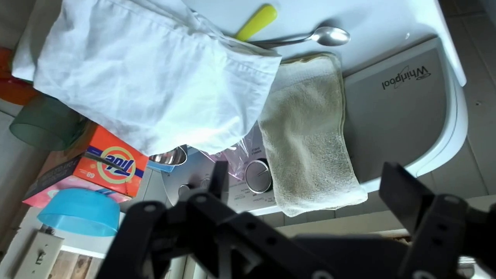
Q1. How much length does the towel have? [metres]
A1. 0.269 m

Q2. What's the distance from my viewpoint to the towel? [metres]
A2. 0.490 m

